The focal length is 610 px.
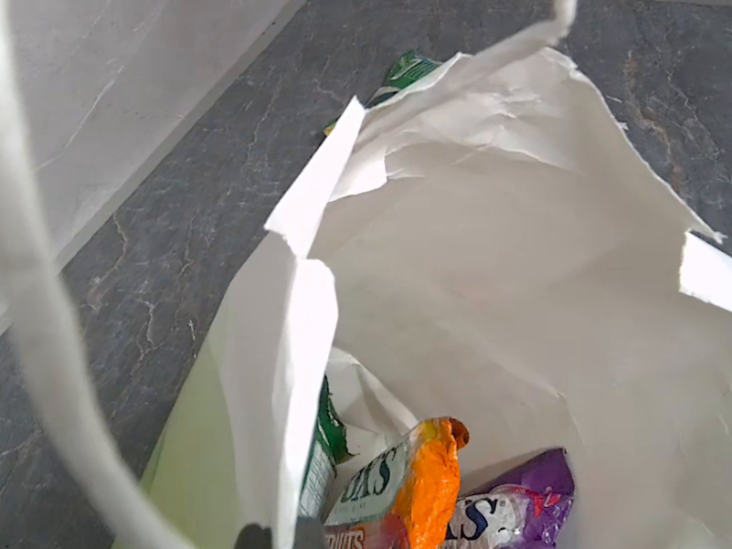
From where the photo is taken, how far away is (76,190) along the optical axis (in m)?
0.543

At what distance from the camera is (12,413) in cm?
42.9

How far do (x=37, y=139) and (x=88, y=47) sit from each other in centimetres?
9.1

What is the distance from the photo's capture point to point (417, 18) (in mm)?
669

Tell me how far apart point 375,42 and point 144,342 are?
39.0 centimetres

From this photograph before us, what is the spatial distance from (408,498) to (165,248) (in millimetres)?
362

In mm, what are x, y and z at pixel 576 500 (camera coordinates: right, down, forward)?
(84, 86, 279)

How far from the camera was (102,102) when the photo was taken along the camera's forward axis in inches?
21.43

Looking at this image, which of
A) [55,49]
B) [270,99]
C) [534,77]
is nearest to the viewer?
[534,77]

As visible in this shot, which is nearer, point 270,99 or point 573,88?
point 573,88

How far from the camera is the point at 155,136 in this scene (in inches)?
23.80

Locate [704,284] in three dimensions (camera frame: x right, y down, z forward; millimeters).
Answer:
(98, 1, 198)

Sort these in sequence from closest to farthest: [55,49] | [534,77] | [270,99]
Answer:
[534,77] < [55,49] < [270,99]

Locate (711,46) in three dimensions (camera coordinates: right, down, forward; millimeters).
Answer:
(296, -189, 568)

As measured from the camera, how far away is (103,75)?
53.6 cm

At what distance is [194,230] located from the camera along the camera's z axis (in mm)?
519

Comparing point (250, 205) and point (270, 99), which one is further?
point (270, 99)

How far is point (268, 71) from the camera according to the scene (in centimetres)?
65.1

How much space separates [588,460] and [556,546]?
35mm

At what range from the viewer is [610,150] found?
0.639 feet

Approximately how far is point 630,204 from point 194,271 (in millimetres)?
363

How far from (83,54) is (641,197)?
1.602ft
